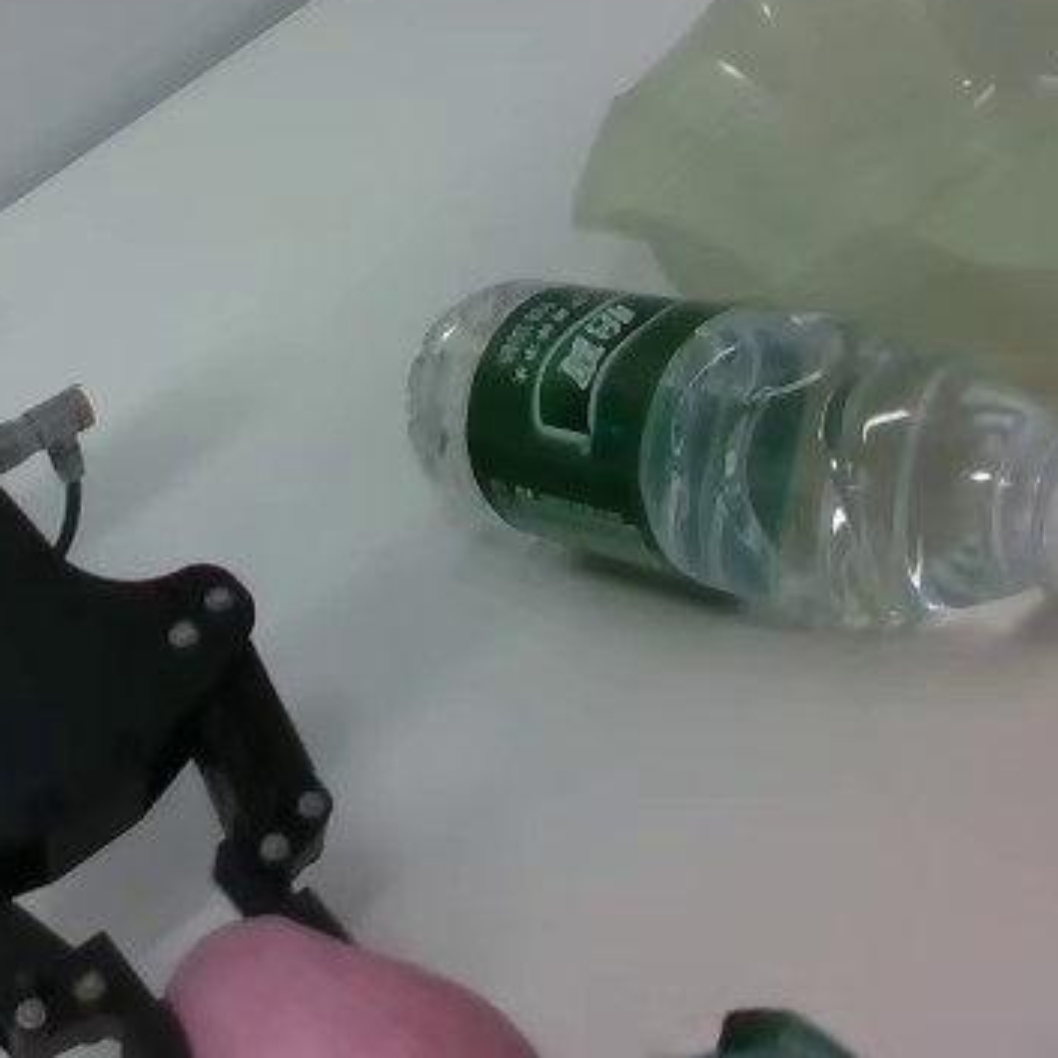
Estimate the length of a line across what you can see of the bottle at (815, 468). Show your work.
Real span ≈ 5.7 cm
Opposite edges: (767, 613), (861, 331)
Span in pixels = √((861 − 767)² + (613 − 331)²) = 297 px
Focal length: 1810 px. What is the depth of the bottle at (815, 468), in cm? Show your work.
Depth = focal length × real span ÷ span in pixels = 1810 × 5.7 ÷ 297 = 34.7 cm
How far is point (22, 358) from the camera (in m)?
0.69
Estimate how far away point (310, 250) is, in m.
0.65
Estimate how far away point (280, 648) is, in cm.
45.2
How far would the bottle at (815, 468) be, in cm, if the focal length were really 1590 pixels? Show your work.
Depth = focal length × real span ÷ span in pixels = 1590 × 5.7 ÷ 297 = 30.5 cm
